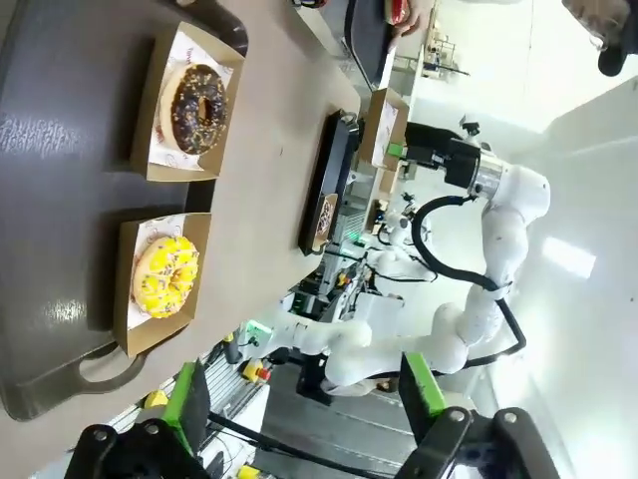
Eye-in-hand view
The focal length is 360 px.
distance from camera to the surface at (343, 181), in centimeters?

Approximately 110.3 cm.

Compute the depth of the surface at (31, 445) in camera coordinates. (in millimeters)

Approximately 229 mm.

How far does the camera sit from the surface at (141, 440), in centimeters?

Approximately 8.6 cm.

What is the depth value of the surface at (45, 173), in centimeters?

Approximately 21.8 cm.

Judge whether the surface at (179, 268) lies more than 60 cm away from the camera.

No.

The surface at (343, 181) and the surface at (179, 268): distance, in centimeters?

Approximately 79.2 cm.

